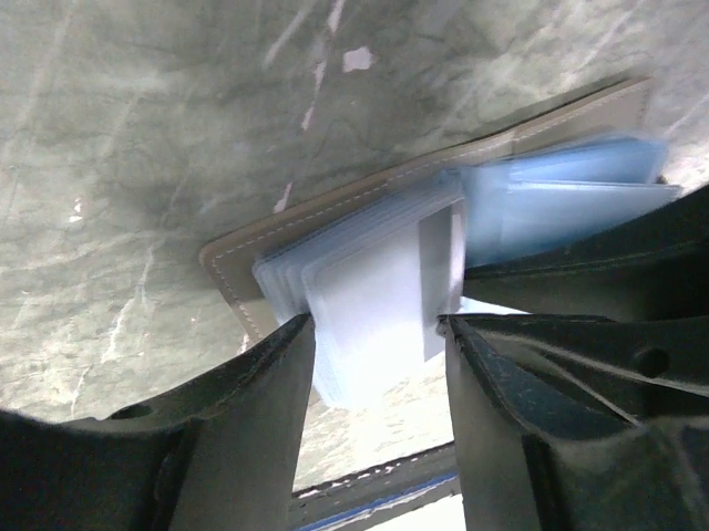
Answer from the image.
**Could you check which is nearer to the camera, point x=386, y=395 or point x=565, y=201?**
Point x=565, y=201, it seems.

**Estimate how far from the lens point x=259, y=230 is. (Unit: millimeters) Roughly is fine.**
Looks like 141mm.

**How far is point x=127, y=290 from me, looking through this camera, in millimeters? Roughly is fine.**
Depth: 138mm.

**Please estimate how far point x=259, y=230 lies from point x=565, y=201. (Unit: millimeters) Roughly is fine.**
I get 101mm.

